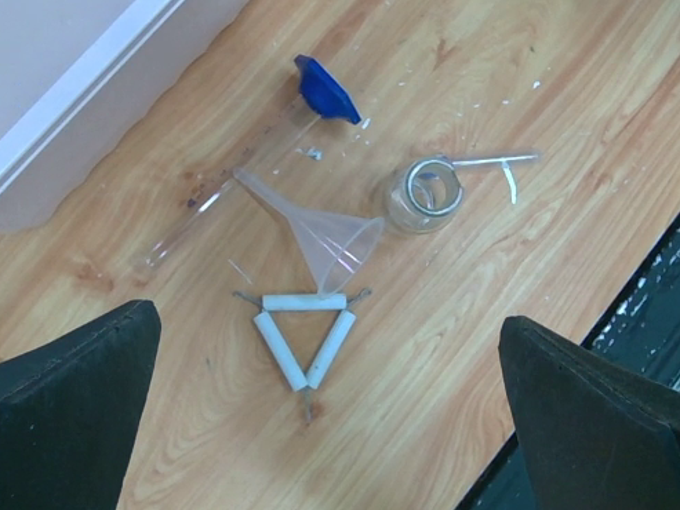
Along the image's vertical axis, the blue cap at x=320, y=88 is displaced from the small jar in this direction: up.
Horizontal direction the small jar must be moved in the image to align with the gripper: left.
